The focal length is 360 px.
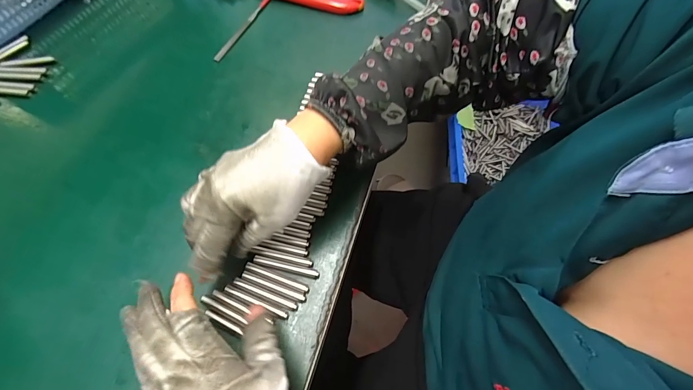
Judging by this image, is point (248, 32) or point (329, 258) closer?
point (329, 258)

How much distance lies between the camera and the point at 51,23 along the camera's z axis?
455 mm

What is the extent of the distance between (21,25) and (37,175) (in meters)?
0.23

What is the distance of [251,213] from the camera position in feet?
0.81

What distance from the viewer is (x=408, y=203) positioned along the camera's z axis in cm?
45.2

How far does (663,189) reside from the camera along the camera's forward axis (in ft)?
0.52

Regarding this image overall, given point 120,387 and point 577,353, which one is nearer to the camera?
point 577,353

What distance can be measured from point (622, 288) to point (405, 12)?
39.3cm

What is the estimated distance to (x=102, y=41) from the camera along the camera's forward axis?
446 mm

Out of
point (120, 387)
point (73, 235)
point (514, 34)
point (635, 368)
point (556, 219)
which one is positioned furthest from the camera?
point (73, 235)

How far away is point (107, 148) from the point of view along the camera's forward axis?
1.215 ft

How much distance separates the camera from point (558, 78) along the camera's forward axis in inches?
9.70

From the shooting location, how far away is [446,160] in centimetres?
111.1

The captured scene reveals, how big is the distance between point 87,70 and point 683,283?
557mm

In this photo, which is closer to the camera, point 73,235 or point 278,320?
point 278,320

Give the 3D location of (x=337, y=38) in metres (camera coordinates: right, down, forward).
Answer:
(-0.012, -0.200, 0.452)

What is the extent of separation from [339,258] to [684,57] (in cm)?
25.6

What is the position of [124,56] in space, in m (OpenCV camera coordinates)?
(-0.268, -0.168, 0.430)

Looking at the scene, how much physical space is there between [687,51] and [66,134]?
0.51 meters

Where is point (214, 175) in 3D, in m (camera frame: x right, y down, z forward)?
(-0.095, -0.014, 0.255)

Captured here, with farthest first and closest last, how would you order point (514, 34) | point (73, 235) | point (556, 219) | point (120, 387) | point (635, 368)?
1. point (73, 235)
2. point (120, 387)
3. point (514, 34)
4. point (556, 219)
5. point (635, 368)

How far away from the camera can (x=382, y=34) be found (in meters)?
0.46

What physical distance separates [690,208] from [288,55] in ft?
1.31
